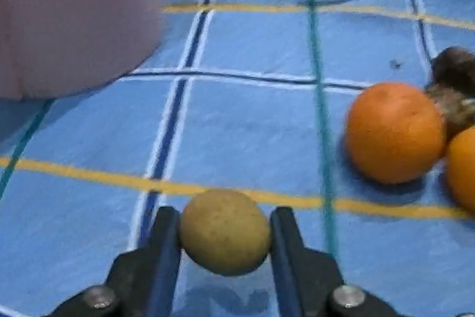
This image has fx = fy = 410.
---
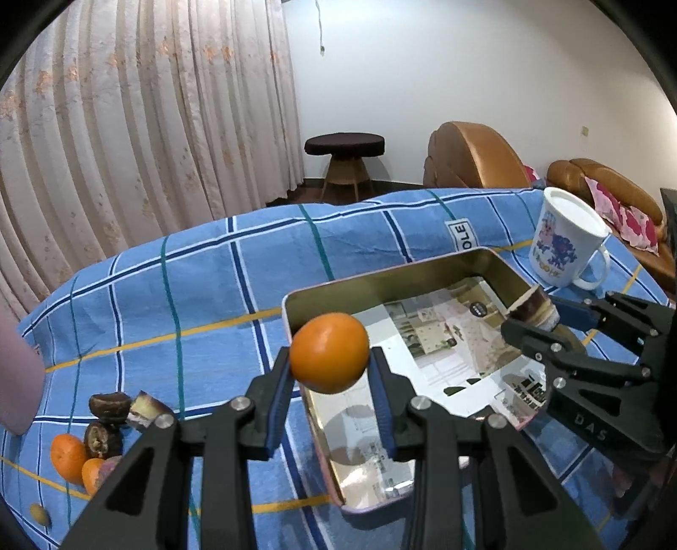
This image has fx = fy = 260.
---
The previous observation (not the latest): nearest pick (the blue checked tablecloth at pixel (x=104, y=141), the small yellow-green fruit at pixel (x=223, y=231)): The small yellow-green fruit.
